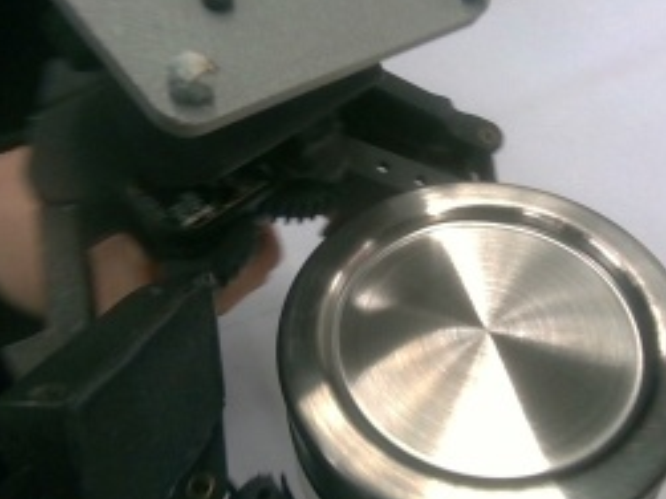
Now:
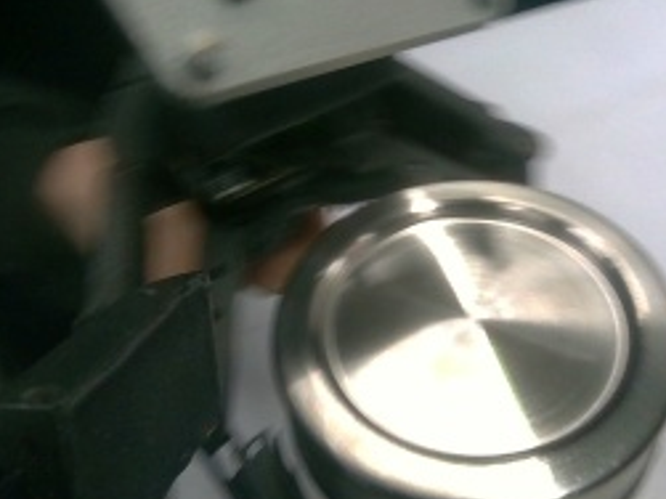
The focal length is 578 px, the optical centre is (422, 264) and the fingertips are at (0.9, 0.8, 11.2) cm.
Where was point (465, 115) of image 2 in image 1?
[433, 112]
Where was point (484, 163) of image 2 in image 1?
[446, 159]
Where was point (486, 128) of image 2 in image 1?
[454, 124]
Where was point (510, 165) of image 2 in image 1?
[474, 160]
